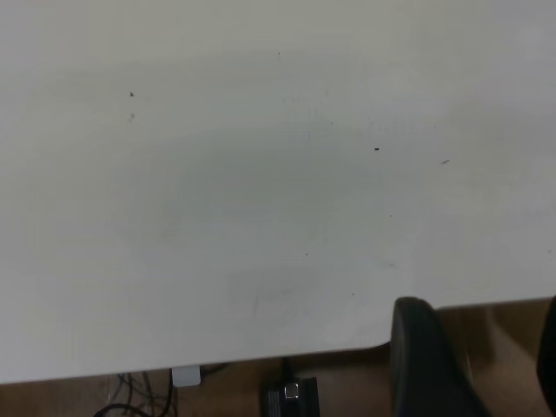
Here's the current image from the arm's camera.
Q1. distance from camera to the spot at pixel (449,301)?
Options: 59 cm | 94 cm | 37 cm | 23 cm
A1. 37 cm

Q2. What depth would a depth sensor at the camera report for the spot at pixel (153,325)?
Options: 26 cm | 18 cm | 36 cm | 13 cm
A2. 36 cm

Q3. Give me the depth of the spot at pixel (483,152).
Options: 19 cm | 169 cm | 40 cm | 82 cm
A3. 40 cm

Q4. Kindly provide the distance between the spot at pixel (380,129) and the spot at pixel (138,89).
Options: 33 cm | 18 cm | 5 cm | 10 cm
A4. 18 cm

